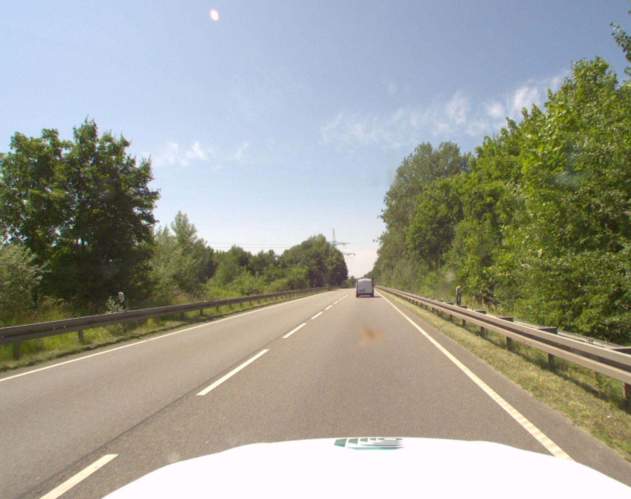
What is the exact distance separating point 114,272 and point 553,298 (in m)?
16.6

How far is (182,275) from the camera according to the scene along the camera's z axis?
106 feet

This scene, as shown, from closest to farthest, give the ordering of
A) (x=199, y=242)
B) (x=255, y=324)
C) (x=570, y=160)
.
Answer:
(x=570, y=160) < (x=255, y=324) < (x=199, y=242)

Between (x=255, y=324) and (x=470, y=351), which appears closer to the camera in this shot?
(x=470, y=351)

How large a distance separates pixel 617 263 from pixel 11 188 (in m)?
21.9

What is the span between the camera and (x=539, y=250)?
970cm

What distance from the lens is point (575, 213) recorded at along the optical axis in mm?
7901

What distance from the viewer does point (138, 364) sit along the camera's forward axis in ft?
27.4

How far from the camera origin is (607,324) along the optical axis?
318 inches

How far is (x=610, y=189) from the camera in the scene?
8.41 m

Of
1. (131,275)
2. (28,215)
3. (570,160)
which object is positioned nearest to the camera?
(570,160)

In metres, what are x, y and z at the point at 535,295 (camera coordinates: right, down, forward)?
(6.27, 1.30, 11.21)

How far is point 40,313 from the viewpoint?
15501 millimetres

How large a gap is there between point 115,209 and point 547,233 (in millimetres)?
16951

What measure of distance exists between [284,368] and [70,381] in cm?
342

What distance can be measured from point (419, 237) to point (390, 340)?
94.2 ft

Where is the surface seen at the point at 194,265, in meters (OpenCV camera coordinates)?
(-8.63, 1.24, 32.21)

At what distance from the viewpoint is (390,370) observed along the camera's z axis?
692 cm

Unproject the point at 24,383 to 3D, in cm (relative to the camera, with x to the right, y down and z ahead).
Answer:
(-454, 212, 711)

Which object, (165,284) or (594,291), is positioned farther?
(165,284)

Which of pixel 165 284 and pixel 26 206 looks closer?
pixel 26 206

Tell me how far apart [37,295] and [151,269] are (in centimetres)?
913

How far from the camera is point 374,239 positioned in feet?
185
